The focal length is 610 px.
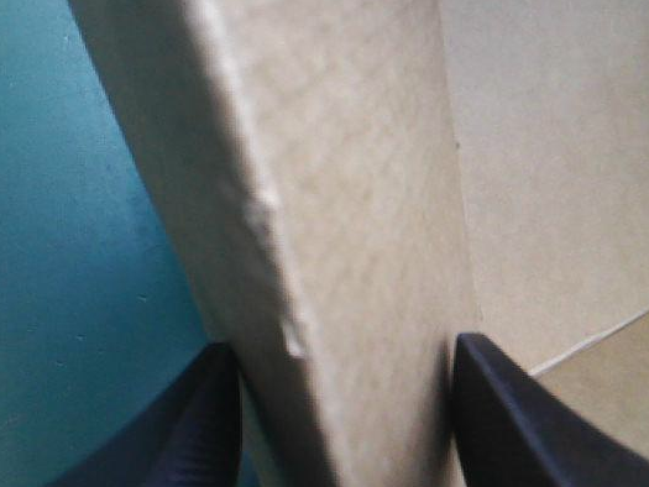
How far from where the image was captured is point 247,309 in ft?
0.322

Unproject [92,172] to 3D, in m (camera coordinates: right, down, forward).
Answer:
(-0.103, -0.032, 0.275)

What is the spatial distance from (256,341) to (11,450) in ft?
0.700

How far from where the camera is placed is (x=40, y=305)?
26.8cm

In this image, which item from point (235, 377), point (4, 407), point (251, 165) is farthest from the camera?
point (4, 407)

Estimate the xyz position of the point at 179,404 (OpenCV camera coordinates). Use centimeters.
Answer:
(-2.1, 2.4, 9.3)

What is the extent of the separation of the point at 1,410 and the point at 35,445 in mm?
20

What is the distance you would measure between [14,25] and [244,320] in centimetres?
23.4

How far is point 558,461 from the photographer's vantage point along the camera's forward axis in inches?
2.94

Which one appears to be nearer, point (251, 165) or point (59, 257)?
point (251, 165)

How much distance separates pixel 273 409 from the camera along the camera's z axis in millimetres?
108

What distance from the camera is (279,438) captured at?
113 mm

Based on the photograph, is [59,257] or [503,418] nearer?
[503,418]

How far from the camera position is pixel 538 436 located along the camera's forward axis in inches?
3.17

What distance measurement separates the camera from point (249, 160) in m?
0.077

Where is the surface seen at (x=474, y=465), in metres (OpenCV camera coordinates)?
(0.026, 0.038, 0.106)

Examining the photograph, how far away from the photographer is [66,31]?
275mm

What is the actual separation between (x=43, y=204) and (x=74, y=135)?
1.31 inches

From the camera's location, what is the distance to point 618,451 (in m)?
0.077

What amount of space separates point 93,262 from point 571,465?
240 mm

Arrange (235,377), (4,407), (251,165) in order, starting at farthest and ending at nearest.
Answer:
(4,407) > (235,377) > (251,165)

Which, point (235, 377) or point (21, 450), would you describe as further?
point (21, 450)
